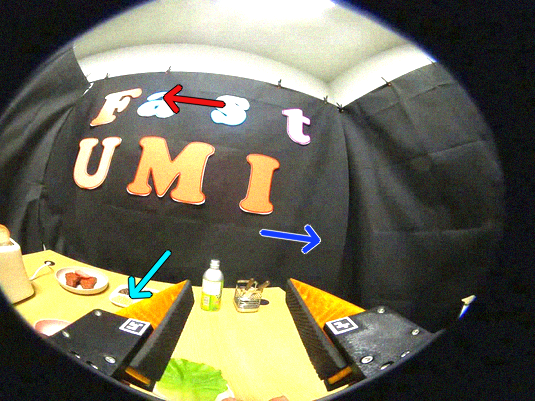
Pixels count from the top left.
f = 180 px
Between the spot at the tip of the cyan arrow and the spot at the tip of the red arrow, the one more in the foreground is the spot at the tip of the cyan arrow.
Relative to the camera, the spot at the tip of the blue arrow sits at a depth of 0.872 m.
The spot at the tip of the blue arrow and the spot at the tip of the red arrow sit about 1.211 m from each other.
